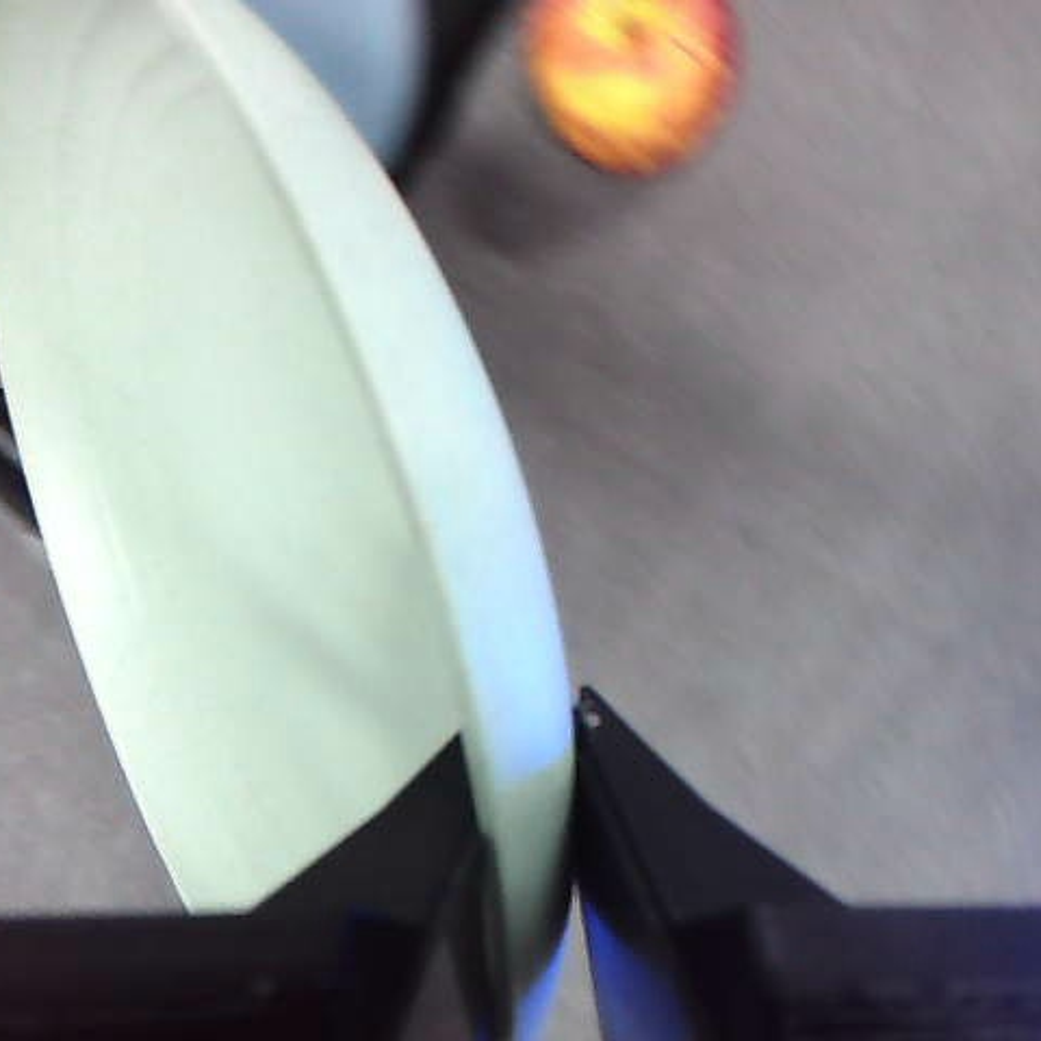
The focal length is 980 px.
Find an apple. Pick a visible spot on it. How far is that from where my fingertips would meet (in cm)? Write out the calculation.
Where the fingertips would meet: at (544, 720), depth ≈ 13.3 cm
Apple: at (632, 76), depth ≈ 31.5 cm
Ahead = object depth − fingertip depth = 31.5 − 13.3 = 18.2 cm
Right of the fingertips ≈ 2.8 cm
Down from the fingertips ≈ -16.9 cm
Total distance = √(ahead² + right² + down²) = √(18.2² + 2.8² + (-16.9)²) = 25.0 cm
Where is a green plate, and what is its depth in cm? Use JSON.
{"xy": [285, 515], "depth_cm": 18.0}
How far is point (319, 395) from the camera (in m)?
0.155
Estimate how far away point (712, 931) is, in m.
0.065
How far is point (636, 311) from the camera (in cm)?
36.9
